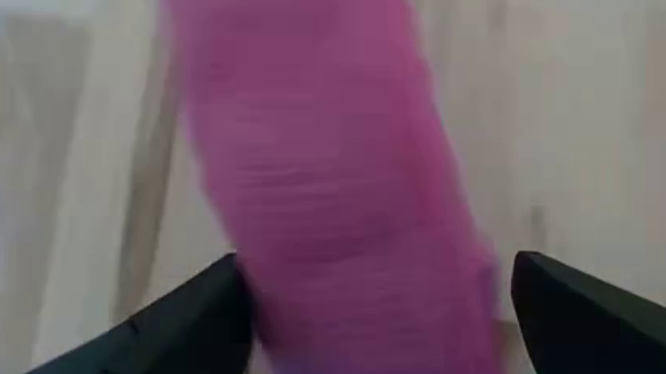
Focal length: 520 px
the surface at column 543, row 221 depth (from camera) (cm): 12.5
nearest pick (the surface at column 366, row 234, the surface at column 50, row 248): surface at column 366, row 234
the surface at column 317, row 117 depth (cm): 10.0
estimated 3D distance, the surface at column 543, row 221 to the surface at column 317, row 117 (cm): 6.4
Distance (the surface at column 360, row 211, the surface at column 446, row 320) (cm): 2.8
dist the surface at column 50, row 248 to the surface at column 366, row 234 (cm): 8.1
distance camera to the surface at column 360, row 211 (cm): 9.9
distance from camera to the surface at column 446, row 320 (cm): 10.3
